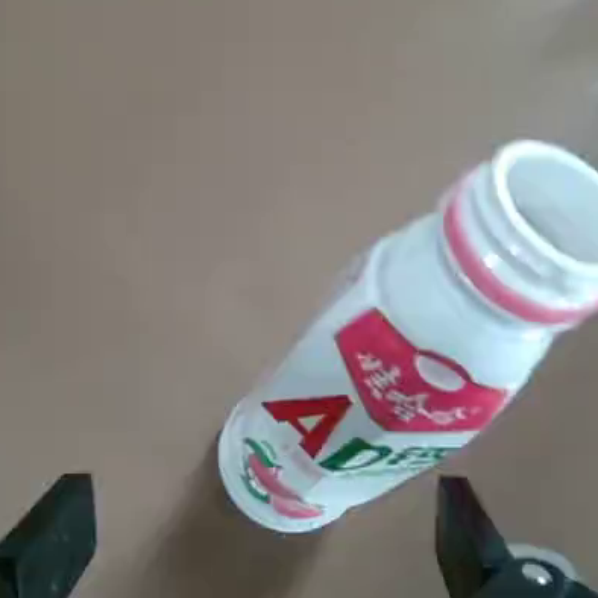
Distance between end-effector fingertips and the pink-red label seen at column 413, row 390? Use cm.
4.6 centimetres in a straight line.

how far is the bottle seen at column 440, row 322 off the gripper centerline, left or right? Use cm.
Estimate: 4.2 centimetres to the right.

